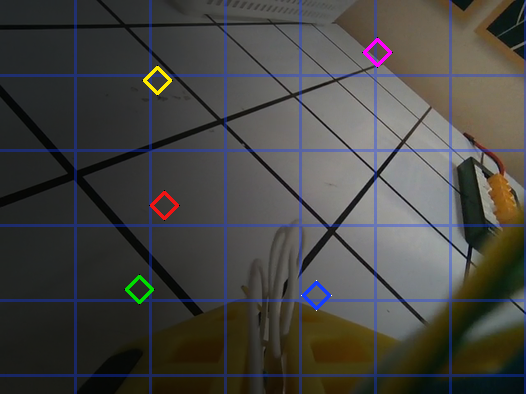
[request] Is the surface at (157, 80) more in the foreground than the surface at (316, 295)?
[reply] no
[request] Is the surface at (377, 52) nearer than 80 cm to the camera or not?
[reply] yes
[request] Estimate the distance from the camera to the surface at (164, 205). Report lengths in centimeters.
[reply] 15.3 cm
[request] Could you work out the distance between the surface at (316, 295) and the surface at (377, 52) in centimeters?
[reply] 52.2 cm
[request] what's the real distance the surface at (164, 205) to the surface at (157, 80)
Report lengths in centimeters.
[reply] 9.9 cm
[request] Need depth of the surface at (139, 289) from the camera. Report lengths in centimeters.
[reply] 12.5 cm
